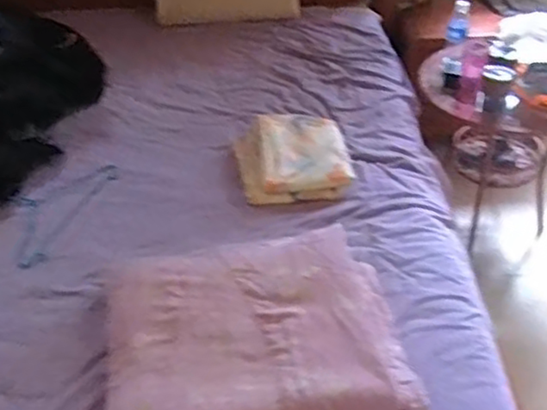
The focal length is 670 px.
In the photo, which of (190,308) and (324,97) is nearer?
(190,308)

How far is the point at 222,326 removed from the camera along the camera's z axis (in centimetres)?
123.2

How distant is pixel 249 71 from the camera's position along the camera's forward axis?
2.252m

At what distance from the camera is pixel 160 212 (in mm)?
1618

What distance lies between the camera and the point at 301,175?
1674 mm

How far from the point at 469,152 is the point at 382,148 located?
643 millimetres

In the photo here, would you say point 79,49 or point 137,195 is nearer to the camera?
point 137,195

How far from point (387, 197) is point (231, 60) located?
0.930 m

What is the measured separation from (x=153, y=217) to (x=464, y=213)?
121.0 cm

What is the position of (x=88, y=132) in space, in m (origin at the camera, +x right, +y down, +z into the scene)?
(-0.525, -0.206, 1.893)

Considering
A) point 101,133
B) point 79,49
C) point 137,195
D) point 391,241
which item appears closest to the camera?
point 391,241

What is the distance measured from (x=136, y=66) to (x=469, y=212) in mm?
1245

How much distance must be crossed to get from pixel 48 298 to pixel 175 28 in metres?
1.380

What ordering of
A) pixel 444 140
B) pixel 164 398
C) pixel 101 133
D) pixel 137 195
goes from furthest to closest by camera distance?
pixel 444 140 → pixel 101 133 → pixel 137 195 → pixel 164 398

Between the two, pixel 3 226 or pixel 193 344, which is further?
pixel 3 226

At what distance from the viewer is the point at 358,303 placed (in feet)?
4.100

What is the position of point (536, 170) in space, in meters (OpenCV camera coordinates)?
(0.919, -0.119, 2.342)

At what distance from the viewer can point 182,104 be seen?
205.3 cm

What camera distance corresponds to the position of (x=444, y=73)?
89.29 inches

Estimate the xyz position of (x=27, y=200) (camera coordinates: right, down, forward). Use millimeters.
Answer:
(-609, -12, 1656)

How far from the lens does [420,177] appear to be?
175.3 cm

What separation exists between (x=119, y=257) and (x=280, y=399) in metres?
0.561

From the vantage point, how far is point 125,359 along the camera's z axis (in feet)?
3.904
